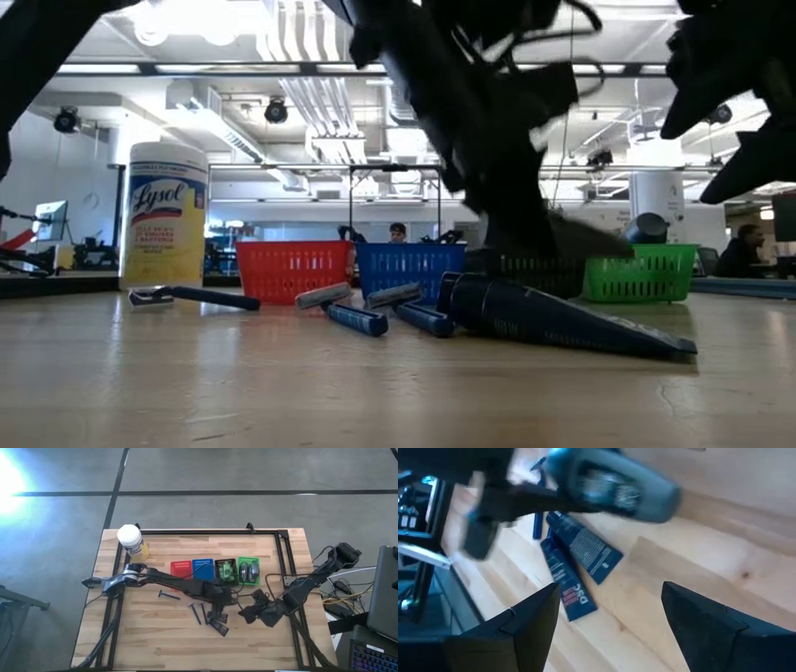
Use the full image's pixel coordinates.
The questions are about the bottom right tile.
| Wrist-cam up/down from the gripper axis toward the roll-on @ (x=612, y=489) | up |
| fingertips to the roll-on @ (x=612, y=489) along approach axis (meters) | 0.052 |
